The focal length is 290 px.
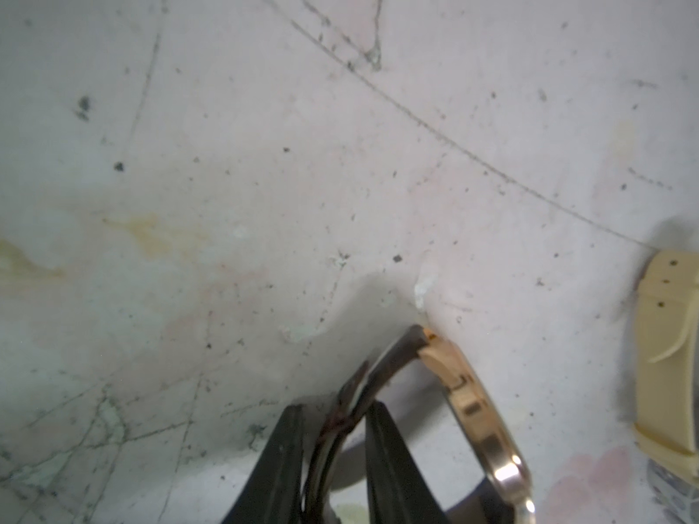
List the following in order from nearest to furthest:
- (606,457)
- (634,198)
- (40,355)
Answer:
(40,355) → (634,198) → (606,457)

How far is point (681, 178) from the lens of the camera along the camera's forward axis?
0.359 ft

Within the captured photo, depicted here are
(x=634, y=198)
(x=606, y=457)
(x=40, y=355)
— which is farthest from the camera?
(x=606, y=457)

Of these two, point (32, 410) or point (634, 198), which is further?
point (634, 198)

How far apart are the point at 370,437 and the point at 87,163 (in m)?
0.101

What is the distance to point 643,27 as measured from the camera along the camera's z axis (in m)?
0.092

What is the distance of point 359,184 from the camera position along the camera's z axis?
8.4cm

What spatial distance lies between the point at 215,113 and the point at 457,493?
15.3 centimetres

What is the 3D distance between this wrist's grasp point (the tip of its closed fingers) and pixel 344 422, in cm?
0.4

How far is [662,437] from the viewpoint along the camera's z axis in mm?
115

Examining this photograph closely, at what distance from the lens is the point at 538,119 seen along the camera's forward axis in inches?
3.61

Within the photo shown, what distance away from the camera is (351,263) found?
0.292ft

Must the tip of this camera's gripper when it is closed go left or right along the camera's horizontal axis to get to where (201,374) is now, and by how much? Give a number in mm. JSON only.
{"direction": "left", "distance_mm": 39}

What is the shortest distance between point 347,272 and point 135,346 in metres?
0.063

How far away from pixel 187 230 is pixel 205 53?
0.041 metres

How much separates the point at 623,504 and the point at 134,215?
0.759 ft

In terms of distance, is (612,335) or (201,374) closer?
(201,374)

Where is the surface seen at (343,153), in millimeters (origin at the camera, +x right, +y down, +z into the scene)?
(-2, -28, 81)

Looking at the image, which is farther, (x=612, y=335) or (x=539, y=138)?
(x=612, y=335)

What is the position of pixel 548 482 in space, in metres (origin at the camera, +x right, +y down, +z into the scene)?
(0.085, 0.088, 0.133)

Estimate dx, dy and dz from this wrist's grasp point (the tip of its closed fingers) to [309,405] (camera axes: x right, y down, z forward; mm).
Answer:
(-8, -4, 1)

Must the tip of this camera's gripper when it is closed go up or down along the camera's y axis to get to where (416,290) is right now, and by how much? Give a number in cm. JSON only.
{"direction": "up", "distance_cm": 4.0}

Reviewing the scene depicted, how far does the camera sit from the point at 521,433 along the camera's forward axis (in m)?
0.122

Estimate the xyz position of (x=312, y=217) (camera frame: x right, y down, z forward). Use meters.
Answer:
(-0.011, -0.012, 0.083)

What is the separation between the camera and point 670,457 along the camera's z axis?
11.3cm

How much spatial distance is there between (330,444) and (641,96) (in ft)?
0.472

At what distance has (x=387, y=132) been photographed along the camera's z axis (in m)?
0.082
